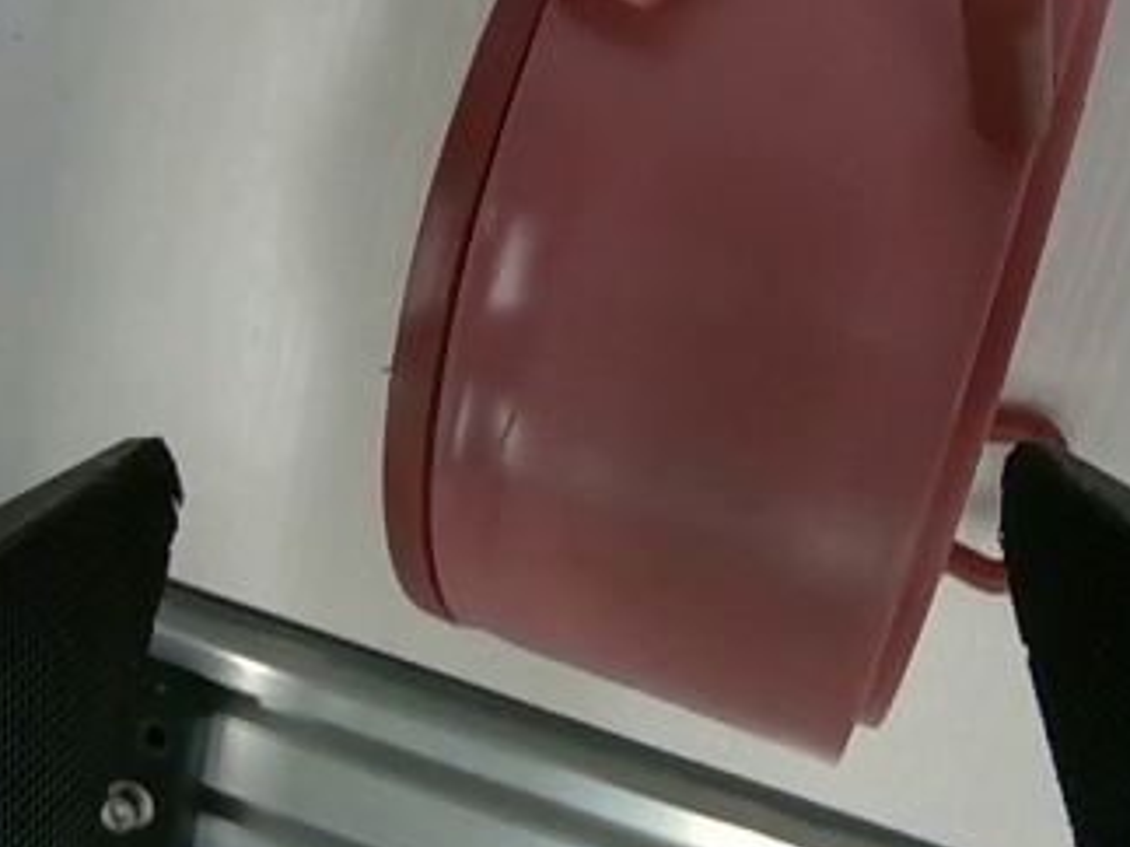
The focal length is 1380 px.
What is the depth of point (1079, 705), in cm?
12.6
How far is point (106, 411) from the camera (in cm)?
35.8
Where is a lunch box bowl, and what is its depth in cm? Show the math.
Location: (718, 309)
Edge pixels: (443, 153), (1046, 243)
Apparent span = √((1046 - 443)² + (243 - 153)²) = 610 px
True span ≈ 7.4 cm
Distance = focal length × true span / apparent span = 1380 × 7.4 / 610 = 16.7 cm
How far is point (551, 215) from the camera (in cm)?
16.4
